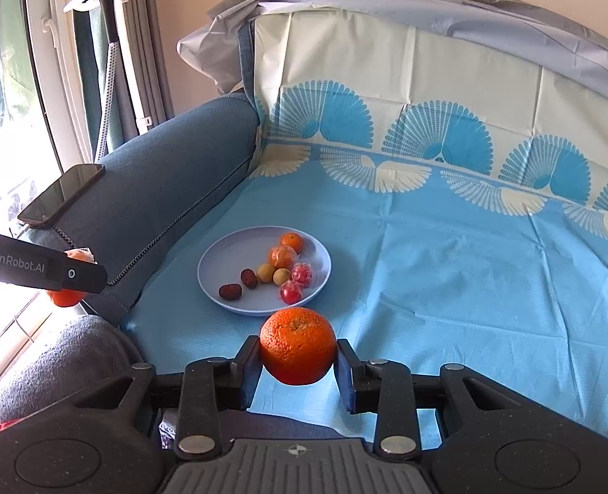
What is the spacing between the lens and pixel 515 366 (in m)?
0.362

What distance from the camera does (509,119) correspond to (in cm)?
67.6

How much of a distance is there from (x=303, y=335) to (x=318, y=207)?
0.570m

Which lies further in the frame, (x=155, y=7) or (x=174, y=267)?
(x=155, y=7)

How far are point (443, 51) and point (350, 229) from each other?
49.6 centimetres

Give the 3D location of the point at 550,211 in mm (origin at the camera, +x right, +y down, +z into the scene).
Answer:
(581, -92, 648)

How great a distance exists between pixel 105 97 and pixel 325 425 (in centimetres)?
95.3

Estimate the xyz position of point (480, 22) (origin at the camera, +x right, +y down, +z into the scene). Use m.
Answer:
(0.405, -0.524, 0.581)

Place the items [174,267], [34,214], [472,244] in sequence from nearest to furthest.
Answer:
[34,214] < [174,267] < [472,244]

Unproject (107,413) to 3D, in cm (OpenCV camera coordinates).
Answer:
(-4.4, 3.6, 6.0)

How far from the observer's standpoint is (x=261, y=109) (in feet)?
2.768

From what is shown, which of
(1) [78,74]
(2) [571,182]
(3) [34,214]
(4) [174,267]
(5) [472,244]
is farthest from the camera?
(1) [78,74]

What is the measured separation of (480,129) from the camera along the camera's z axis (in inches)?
28.06

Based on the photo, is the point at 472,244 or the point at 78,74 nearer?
the point at 472,244

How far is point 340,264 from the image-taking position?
0.544 meters

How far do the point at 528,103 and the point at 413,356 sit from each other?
2.233ft

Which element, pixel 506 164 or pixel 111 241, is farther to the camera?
pixel 506 164

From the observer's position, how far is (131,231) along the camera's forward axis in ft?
1.570

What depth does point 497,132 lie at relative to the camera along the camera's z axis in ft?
2.294

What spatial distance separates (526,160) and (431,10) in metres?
0.425

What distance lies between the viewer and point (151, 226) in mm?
521

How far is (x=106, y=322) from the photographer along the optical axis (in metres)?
0.397

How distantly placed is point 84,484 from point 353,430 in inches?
13.24
